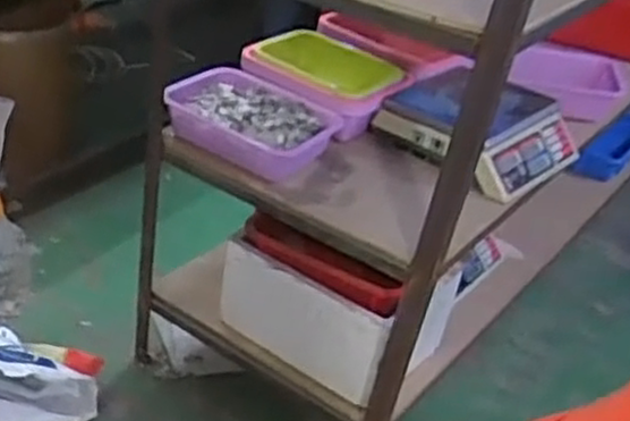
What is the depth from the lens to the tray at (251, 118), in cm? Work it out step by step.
Edges: (171, 85), (318, 157)
Real size across the line of sight ≈ 30.0 cm
Apparent size = √((318 − 171)² + (157 − 85)²) = 164 px
Focal length ≈ 820 px
Depth = focal length × real size / apparent size = 820 × 30.0 / 164 = 150.0 cm
